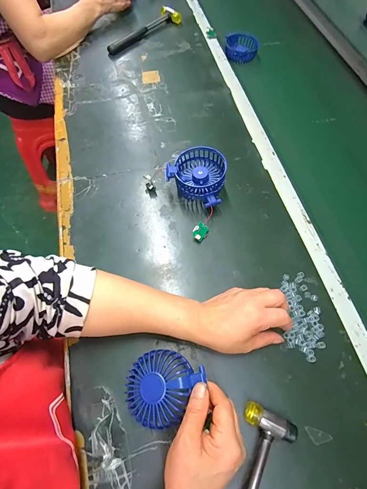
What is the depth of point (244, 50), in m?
0.71
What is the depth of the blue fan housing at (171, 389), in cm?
32.9
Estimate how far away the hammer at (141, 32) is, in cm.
72.1
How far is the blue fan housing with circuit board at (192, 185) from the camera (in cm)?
48.2
